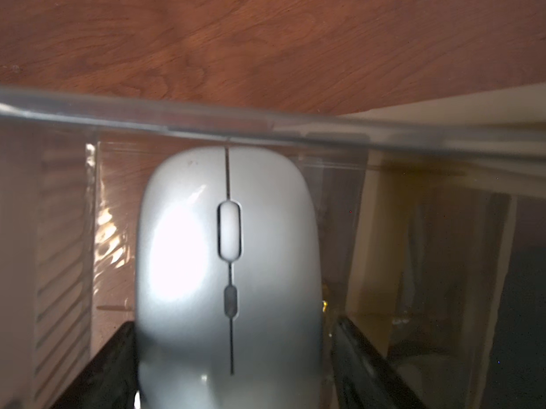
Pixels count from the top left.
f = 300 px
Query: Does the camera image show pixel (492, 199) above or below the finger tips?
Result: Above
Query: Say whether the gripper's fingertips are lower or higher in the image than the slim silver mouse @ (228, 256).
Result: Lower
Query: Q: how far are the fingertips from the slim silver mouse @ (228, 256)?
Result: Approximately 3.0 cm
